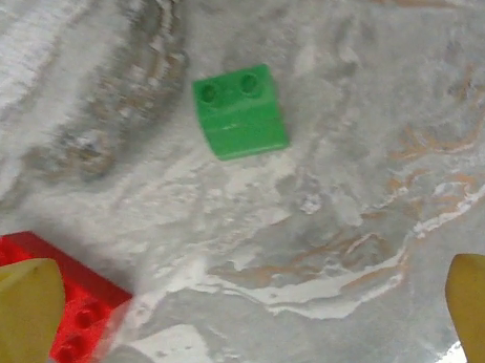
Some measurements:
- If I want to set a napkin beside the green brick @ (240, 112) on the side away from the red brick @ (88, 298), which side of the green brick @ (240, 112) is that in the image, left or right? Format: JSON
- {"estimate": "right"}
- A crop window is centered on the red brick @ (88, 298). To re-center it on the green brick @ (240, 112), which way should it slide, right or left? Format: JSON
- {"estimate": "right"}
